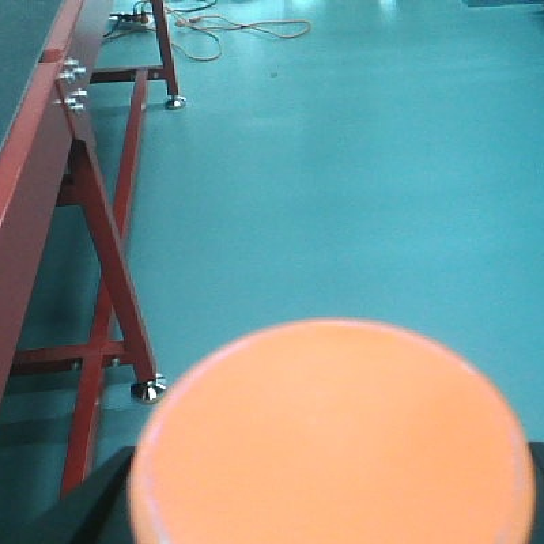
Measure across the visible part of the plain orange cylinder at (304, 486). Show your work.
Real size: about 4.9 cm
Edge pixels: (128, 486), (535, 486)
Size in the image = 535 - 128 = 407 px
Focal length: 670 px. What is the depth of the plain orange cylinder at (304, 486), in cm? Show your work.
Depth = focal length * real size / size in the image = 670 * 4.9 / 407 = 8.1 cm
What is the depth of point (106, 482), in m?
0.10
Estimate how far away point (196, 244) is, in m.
1.88
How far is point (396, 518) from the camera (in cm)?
7.8
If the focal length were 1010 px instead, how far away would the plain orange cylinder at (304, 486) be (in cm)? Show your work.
Depth = focal length * real size / size in the image = 1010 * 4.9 / 407 = 12.2 cm
